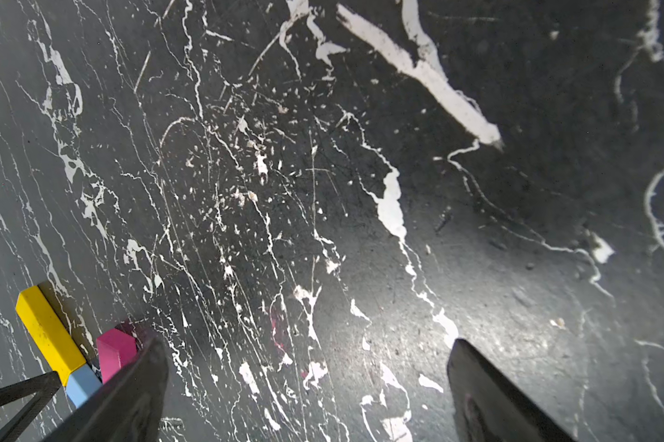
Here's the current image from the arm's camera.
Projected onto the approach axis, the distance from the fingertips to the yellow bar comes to 12.8 cm.
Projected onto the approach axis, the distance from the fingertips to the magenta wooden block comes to 9.3 cm.
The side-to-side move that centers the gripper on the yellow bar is 23.3 cm left.
